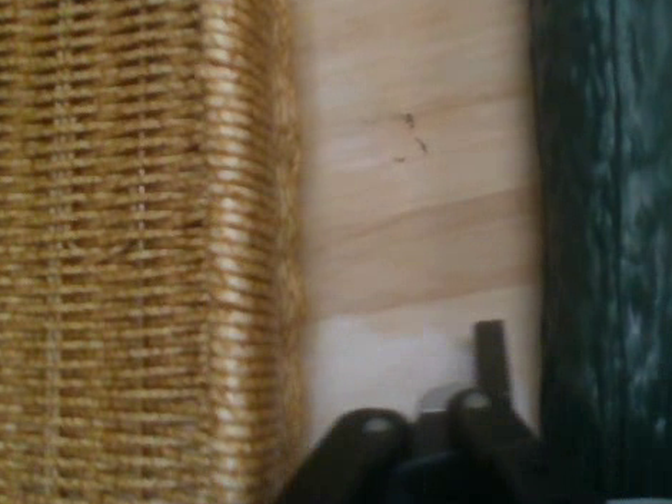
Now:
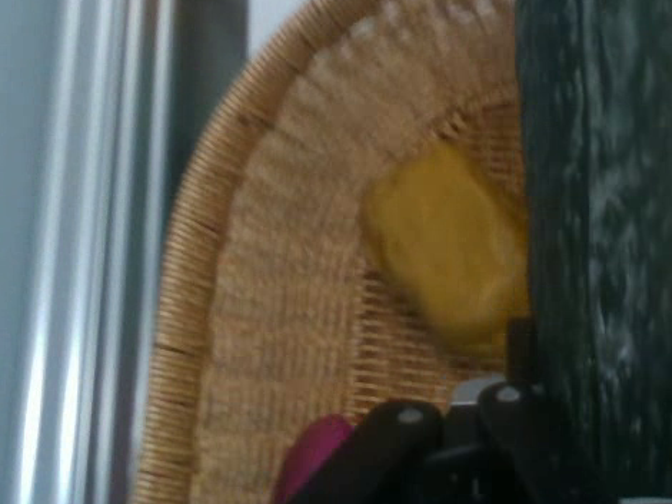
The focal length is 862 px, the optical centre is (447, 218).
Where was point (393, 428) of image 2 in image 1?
on the gripper
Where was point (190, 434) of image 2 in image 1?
out of view
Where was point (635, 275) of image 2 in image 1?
moved
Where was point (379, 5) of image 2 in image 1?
out of view
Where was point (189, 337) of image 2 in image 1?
out of view
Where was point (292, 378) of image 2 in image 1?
out of view
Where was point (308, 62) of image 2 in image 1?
out of view
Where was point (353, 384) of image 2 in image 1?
out of view
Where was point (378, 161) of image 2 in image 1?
out of view
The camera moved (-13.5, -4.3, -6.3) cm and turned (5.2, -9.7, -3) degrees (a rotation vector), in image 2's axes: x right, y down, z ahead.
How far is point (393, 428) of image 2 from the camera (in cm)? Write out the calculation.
In image 1: it moves with the camera, so can't triangulate
Depth ~ 12.8 cm
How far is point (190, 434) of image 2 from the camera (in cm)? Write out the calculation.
In image 1: out of view, so can't triangulate
Depth ~ 33.8 cm
